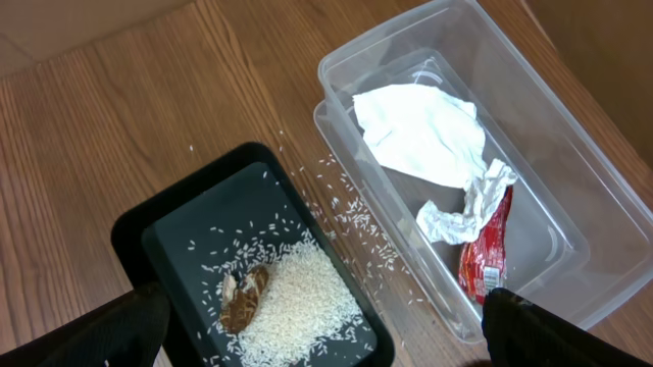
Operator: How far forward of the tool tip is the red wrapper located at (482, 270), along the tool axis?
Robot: Roughly 21.0 cm.
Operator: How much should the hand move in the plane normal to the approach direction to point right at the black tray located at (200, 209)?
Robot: Left by 14.7 cm, then down by 12.1 cm.
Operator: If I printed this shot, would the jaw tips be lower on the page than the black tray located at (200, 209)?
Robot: Yes.
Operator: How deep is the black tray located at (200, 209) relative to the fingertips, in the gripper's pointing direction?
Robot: Roughly 25.8 cm.
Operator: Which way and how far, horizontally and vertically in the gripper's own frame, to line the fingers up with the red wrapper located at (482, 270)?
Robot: Right by 16.7 cm, then down by 16.9 cm.
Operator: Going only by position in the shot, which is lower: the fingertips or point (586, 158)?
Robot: The fingertips.
